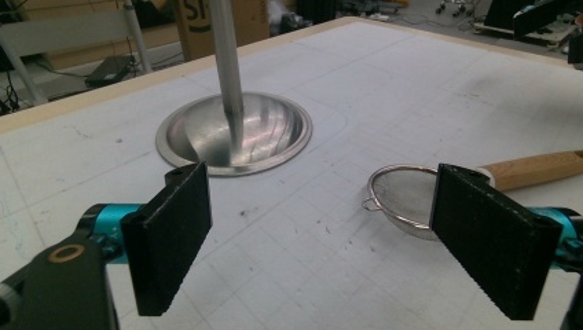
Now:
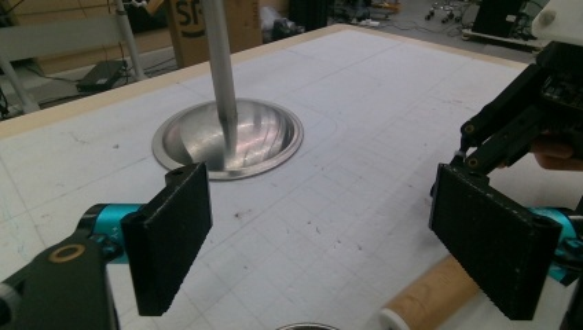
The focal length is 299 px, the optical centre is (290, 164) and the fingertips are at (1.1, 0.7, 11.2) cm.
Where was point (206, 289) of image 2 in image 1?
[210, 291]
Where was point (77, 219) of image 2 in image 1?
[77, 217]
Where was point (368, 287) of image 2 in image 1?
[382, 292]
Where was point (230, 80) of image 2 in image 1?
[236, 73]
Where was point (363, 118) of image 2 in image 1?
[375, 113]
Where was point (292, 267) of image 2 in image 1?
[300, 269]
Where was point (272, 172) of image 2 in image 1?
[280, 168]
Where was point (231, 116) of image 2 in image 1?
[237, 109]
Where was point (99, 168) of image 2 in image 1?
[101, 163]
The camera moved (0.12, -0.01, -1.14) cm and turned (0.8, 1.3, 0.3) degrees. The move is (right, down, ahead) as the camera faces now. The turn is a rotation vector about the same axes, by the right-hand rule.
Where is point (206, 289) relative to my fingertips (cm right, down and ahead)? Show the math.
Match in image 1: (210, 291)
Lens distortion: small
Without the rotation = (210, 291) rotated by (-0.8, -1.3, -0.3) degrees = (203, 297)
Parallax in y = 297 - 289 = 8 px, too small to triangulate
Estimated depth ≈ 16.9 cm
Right of the camera = (x - centre x) · depth / focal length = (206 - 290) · 16.9 / 299 = -4.7 cm
Down from the camera = (y - centre y) · depth / focal length = (289 - 164) · 16.9 / 299 = 7.1 cm
From the fingertips = (right, down, depth) - fingertips = (-4.7, 7.1, 16.9) - (1.1, 0.7, 11.2) = (-5.8, 6.4, 5.7) cm
Between the fingers? no
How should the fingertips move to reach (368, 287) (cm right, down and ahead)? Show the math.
Match in image 1: (382, 292)
Lens distortion: small
Without the rotation = (382, 292) rotated by (-0.8, -1.3, -0.3) degrees = (376, 296)
Parallax in y = 296 - 287 = 9 px, too small to triangulate
Estimated depth ≈ 17.3 cm
Right of the camera = (x - centre x) · depth / focal length = (368 - 290) · 17.3 / 299 = 4.5 cm
Down from the camera = (y - centre y) · depth / focal length = (287 - 164) · 17.3 / 299 = 7.1 cm
From the fingertips = (right, down, depth) - fingertips = (4.5, 7.1, 17.3) - (1.1, 0.7, 11.2) = (3.4, 6.4, 6.1) cm
Between the fingers? no
